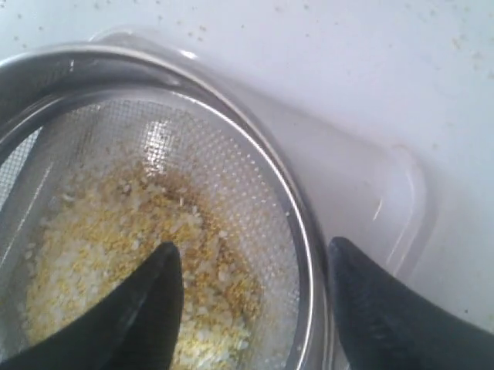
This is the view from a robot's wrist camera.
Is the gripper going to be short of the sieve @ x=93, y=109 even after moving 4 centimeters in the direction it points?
Yes.
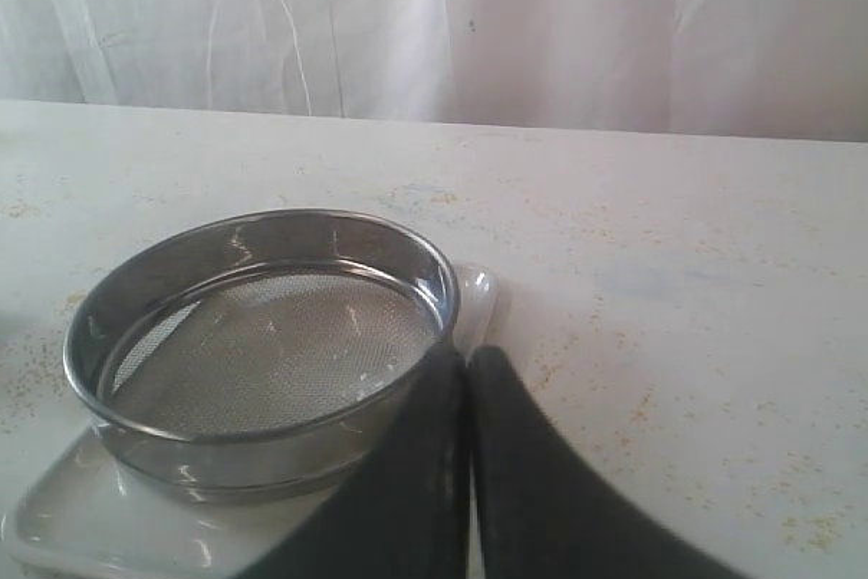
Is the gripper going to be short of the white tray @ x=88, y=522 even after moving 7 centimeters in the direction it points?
Yes.
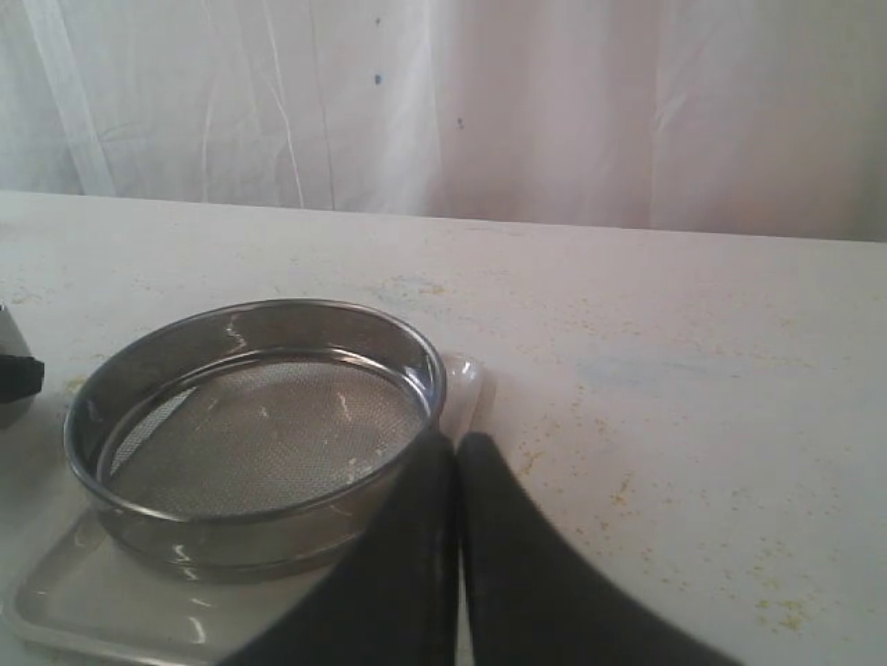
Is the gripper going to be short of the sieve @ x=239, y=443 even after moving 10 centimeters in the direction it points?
Yes.
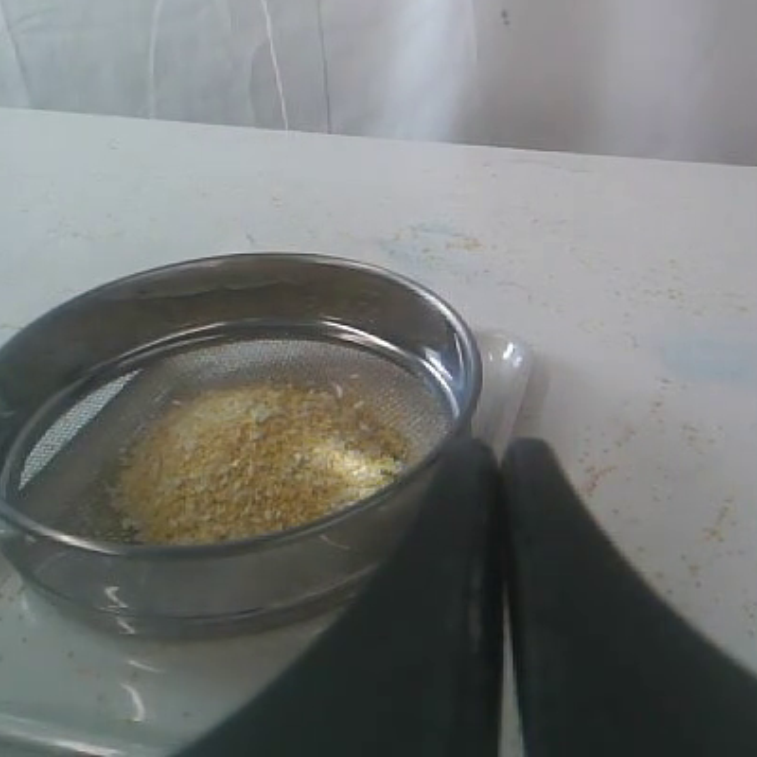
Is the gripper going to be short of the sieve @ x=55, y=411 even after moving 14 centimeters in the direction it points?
Yes.
